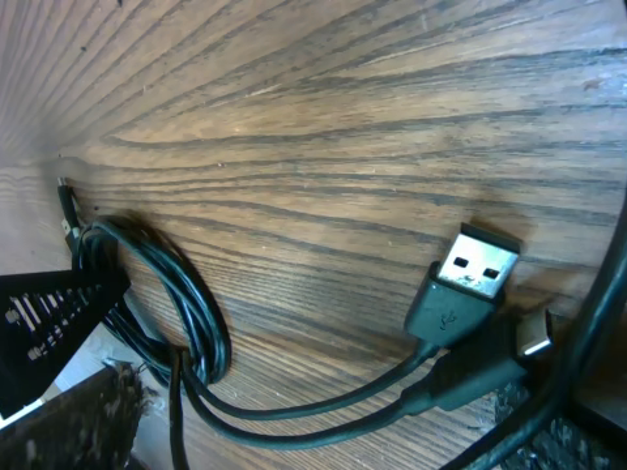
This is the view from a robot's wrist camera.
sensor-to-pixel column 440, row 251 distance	9cm.
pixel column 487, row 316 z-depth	9cm.
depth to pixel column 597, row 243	7cm.
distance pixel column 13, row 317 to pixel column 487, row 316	22cm.
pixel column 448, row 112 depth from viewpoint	8cm.
